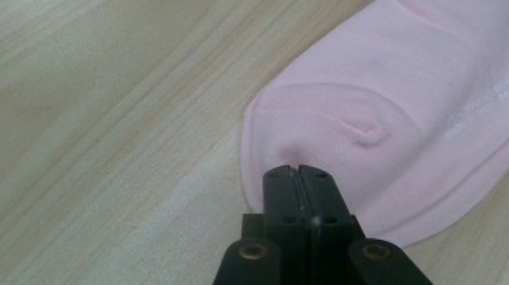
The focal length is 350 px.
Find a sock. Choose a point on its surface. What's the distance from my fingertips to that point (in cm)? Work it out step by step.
Where the fingertips would meet: at (291, 196), depth: about 11.4 cm
Sock: at (410, 106), depth: about 12.1 cm
Ahead = object depth - fingertip depth = 12.1 - 11.4 = 0.7 cm
Right of the fingertips: about 4.2 cm
Down from the fingertips: about -3.1 cm
Distance = sqrt(ahead^2 + right^2 + down^2) = sqrt(0.7^2 + 4.2^2 + (-3.1)^2) = 5.3 cm
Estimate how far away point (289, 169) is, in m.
0.10
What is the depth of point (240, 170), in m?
0.12
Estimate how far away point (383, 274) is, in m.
0.06
